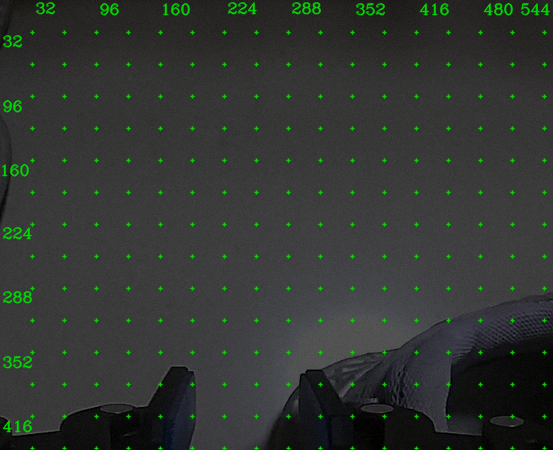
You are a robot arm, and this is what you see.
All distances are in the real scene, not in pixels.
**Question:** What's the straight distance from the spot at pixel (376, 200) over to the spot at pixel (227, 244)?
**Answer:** 6.8 cm

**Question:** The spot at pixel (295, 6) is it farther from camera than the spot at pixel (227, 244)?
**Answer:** Yes

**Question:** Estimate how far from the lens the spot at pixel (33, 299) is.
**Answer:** 22.2 cm

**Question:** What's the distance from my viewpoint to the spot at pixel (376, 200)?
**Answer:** 25.7 cm

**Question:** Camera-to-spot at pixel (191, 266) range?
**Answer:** 23.5 cm

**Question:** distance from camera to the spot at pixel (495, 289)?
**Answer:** 23.9 cm

